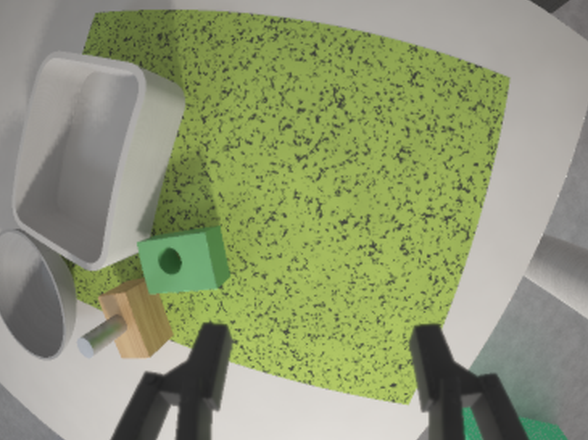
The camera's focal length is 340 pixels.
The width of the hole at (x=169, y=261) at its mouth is 0.024 meters.
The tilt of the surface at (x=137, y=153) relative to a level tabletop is 90 deg.
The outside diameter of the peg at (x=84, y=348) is 0.018 meters.
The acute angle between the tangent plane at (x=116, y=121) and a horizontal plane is 0 deg.
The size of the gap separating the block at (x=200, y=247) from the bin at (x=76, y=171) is 0.006 meters.
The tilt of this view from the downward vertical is 12 deg.
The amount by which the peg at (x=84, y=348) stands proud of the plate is 0.051 meters.
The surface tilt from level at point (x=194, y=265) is 0 deg.
